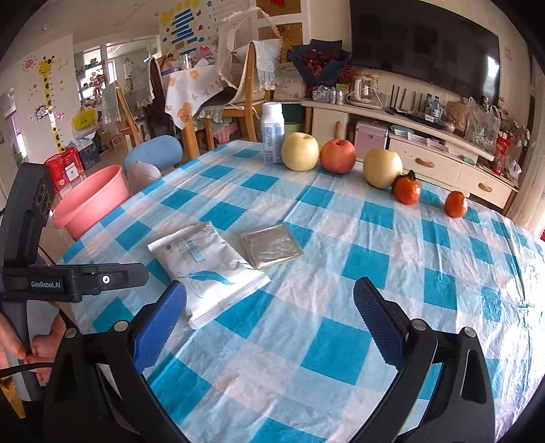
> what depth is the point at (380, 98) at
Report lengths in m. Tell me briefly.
Measured from the camera, the point at (380, 98) is 1.191m away.
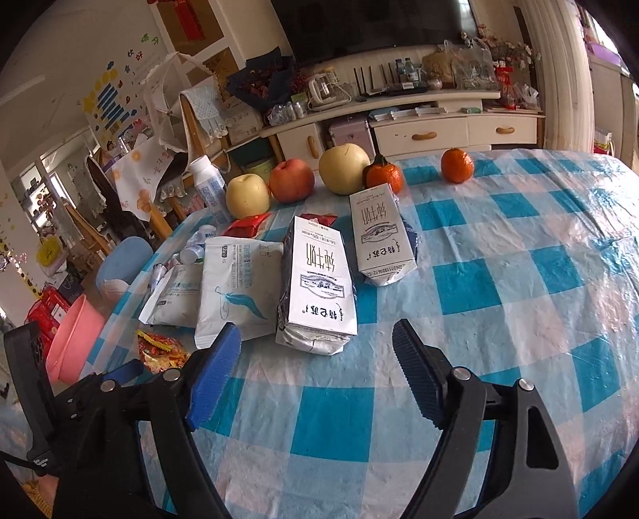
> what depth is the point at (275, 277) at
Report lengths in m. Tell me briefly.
Measured from the camera, the point at (275, 277) is 0.237m away.
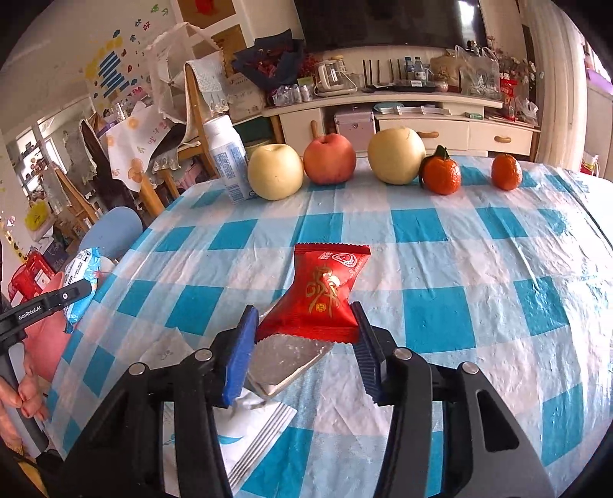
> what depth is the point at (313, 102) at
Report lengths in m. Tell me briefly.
Measured from the camera, the point at (313, 102) is 1.093m away.
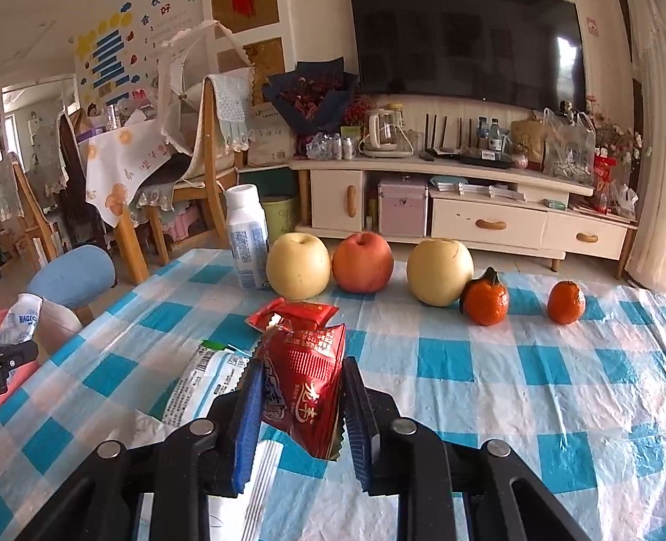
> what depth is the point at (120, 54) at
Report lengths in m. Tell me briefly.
Measured from the camera, the point at (120, 54) is 1.525m away.
